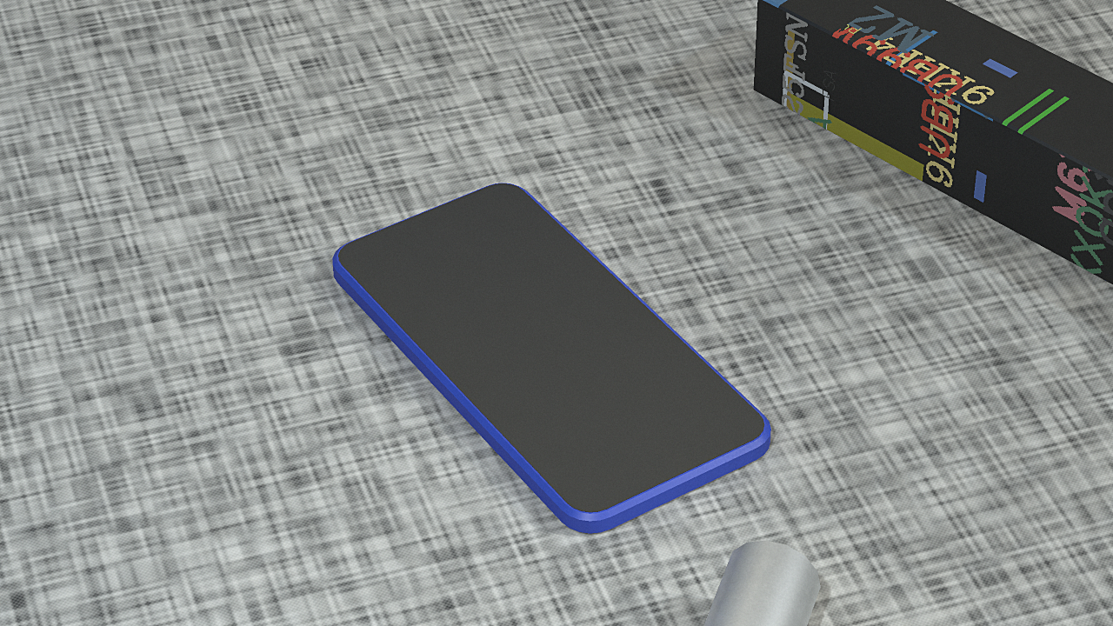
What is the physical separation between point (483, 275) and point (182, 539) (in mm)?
139

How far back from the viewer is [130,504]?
0.840m

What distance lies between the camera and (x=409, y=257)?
0.913m

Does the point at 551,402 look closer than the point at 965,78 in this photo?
Yes

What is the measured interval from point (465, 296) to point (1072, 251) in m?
0.196

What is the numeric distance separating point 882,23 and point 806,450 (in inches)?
6.84

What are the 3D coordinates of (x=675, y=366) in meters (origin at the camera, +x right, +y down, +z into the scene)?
(0.036, 0.016, 0.872)

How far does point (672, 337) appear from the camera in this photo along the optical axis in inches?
34.73

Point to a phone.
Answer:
[551,356]

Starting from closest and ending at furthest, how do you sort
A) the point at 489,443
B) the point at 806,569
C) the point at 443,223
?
the point at 806,569 → the point at 489,443 → the point at 443,223

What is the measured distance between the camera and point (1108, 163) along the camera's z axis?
0.895m

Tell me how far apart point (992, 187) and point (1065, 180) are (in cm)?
3.2

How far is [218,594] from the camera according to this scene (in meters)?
0.812

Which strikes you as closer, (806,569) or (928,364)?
(806,569)

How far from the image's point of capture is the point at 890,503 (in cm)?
83.8

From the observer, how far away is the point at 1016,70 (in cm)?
93.3

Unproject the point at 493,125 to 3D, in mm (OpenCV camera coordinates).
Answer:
(-22, -64, 980)

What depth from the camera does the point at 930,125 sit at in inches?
36.88
